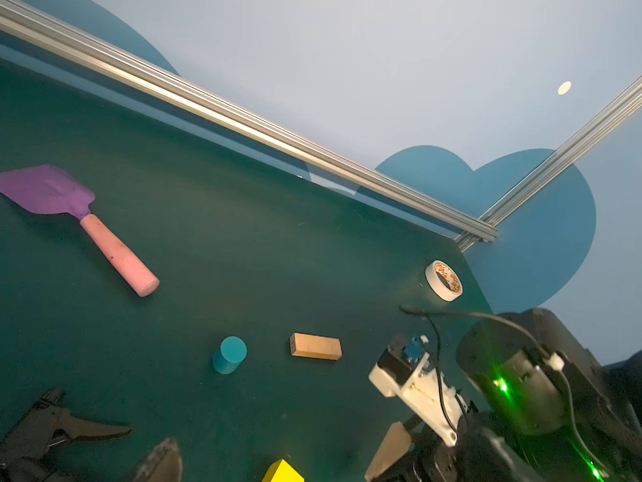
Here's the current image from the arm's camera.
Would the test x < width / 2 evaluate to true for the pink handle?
Yes

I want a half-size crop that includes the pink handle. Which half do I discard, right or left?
Right

